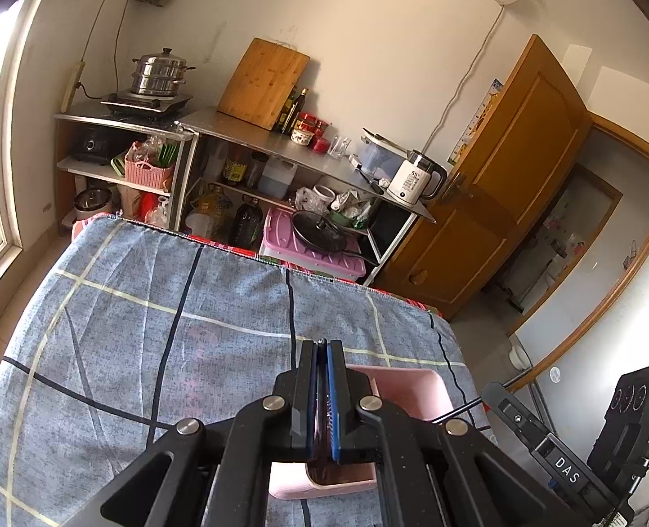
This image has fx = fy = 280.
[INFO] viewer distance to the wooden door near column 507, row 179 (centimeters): 124
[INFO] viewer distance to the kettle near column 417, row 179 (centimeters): 112
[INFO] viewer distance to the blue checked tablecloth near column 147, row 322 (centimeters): 29
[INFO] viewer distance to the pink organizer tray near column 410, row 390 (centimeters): 26
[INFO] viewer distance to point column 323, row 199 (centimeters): 146
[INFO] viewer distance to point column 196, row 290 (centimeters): 37
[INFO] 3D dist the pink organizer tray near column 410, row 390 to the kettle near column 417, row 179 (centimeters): 105
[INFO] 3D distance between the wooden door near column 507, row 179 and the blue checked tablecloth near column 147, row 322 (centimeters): 165
